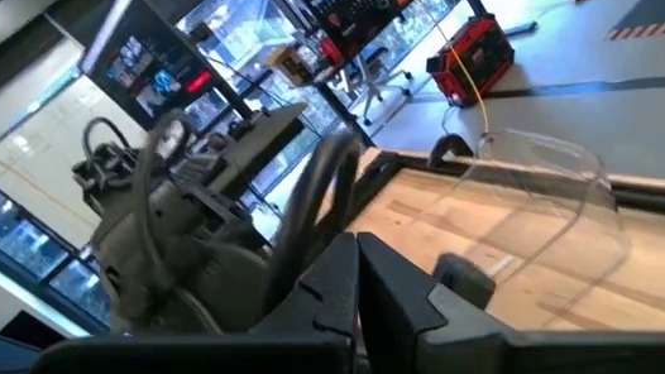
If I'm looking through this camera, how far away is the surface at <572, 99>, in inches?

86.6 inches

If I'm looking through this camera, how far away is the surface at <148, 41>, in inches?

41.5 inches

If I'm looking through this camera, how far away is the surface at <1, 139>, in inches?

106.7 inches

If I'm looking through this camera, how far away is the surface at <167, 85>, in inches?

45.8 inches

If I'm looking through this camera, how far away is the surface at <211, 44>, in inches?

131.8 inches

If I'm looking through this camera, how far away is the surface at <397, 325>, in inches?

2.7 inches

